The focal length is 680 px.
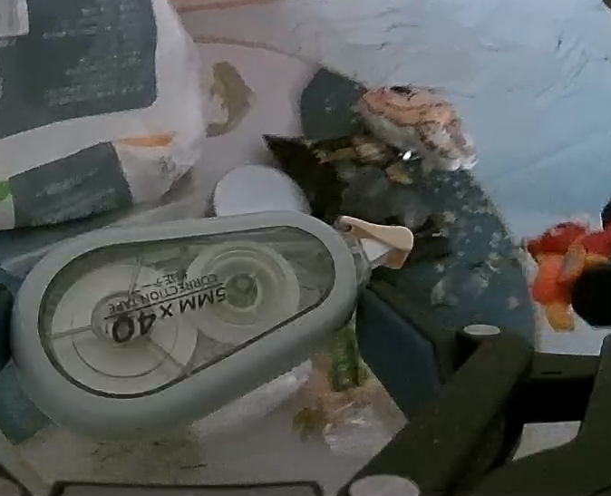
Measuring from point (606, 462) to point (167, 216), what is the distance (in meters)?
0.209

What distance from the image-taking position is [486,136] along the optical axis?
14.25 inches

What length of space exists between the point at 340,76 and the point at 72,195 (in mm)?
168

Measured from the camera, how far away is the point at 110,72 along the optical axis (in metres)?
0.231

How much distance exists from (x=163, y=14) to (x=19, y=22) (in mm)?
58

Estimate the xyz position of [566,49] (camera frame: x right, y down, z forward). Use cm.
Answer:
(19.7, -13.7, 46.1)

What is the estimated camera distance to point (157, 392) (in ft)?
0.441

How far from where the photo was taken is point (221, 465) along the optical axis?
8.36 inches

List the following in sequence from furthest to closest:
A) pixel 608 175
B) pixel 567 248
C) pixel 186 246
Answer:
pixel 608 175 > pixel 567 248 > pixel 186 246

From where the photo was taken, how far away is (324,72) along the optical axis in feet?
1.112

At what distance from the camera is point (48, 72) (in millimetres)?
215

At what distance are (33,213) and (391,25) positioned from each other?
10.00 inches

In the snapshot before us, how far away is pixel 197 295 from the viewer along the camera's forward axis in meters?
0.153

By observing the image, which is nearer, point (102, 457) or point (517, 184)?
point (102, 457)

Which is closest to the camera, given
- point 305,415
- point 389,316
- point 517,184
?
point 389,316

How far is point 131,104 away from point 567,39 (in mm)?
365

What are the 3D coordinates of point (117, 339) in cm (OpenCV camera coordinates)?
(-4.0, 2.0, 14.1)

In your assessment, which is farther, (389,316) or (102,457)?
(102,457)

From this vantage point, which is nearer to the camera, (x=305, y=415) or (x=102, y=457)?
(x=102, y=457)

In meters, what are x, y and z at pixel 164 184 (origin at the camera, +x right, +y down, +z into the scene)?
(-0.052, -0.023, 0.248)

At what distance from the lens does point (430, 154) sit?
0.298 meters

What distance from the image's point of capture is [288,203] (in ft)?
0.862

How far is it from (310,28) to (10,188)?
205 millimetres
